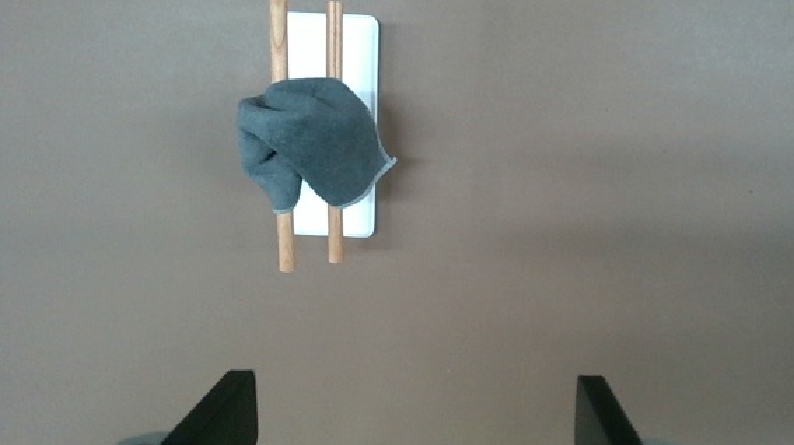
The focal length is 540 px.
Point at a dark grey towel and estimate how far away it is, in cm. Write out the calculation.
Pixel: (305, 130)
Edges: (276, 83), (342, 206)
Span in pixels = sqrt((342 - 276)^2 + (206 - 83)^2) = 140 px
True span ≈ 12.3 cm
Depth = focal length * true span / span in pixels = 540 * 12.3 / 140 = 47.4 cm
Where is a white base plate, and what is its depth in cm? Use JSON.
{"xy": [305, 27], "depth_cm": 56.9}
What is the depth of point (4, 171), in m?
0.600
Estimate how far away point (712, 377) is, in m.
0.656
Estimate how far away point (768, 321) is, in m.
0.641
